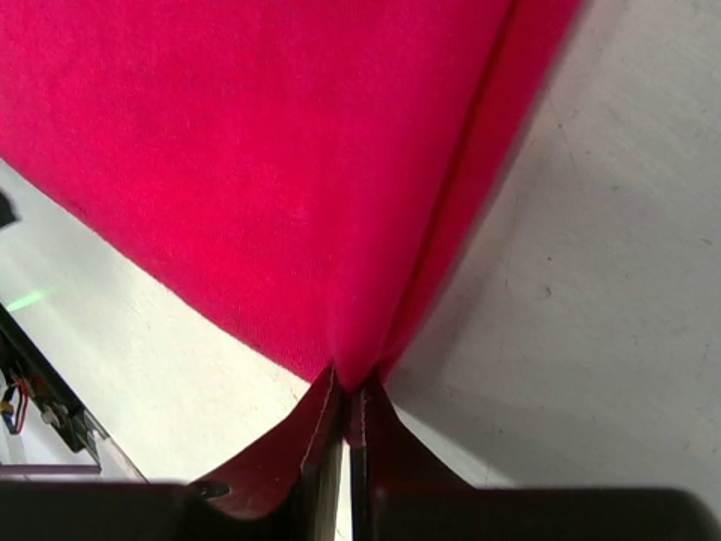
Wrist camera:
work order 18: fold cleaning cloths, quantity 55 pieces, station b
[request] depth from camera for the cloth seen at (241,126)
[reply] It's about 11.0 centimetres away.
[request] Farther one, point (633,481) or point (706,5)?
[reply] Point (633,481).
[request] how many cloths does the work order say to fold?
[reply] 55 pieces
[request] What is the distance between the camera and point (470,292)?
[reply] About 11.3 centimetres.
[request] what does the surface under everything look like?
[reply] it's a pale, whitish surface with small scuffs and specks on it.
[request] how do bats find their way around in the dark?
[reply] most bats use echolocation, making high-pitched sounds and listening for the echoes.
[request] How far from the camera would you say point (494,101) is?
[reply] Somewhere near 8.7 centimetres.
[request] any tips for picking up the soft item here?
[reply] pinch an edge or corner and lift slowly
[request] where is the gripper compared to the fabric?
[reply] the gripper's fingers are at the bottom corner of the fabric, seemingly pinching it.
